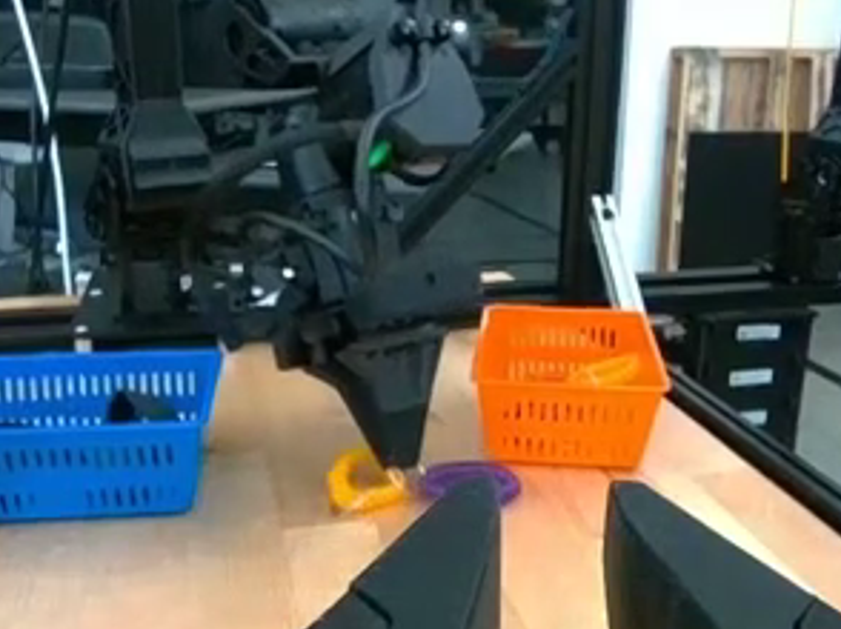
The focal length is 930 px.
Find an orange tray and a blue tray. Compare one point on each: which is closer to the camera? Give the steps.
Orange tray: pixel (605, 390), depth: about 52.0 cm
Blue tray: pixel (12, 447), depth: about 44.6 cm
Depths: 44.6 < 52.0
Closer to the camera: blue tray
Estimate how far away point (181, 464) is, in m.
0.467
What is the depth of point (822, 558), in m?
0.440
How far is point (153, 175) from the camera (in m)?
0.640
